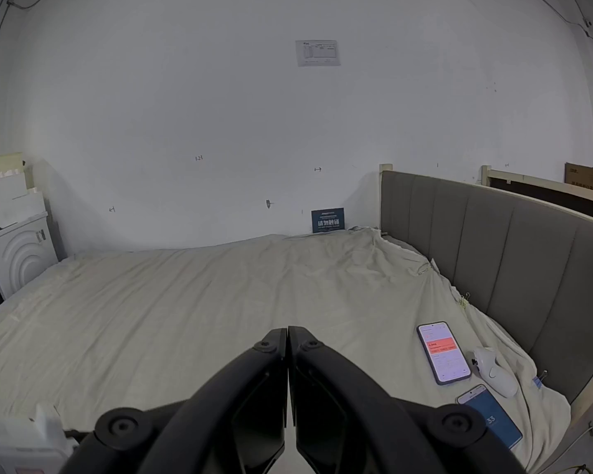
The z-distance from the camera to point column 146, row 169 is 1088 millimetres.
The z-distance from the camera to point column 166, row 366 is 419 millimetres.
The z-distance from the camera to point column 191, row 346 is 486 millimetres.
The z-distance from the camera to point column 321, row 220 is 1252 millimetres.
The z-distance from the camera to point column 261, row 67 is 977 millimetres.
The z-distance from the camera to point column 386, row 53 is 977 millimetres.
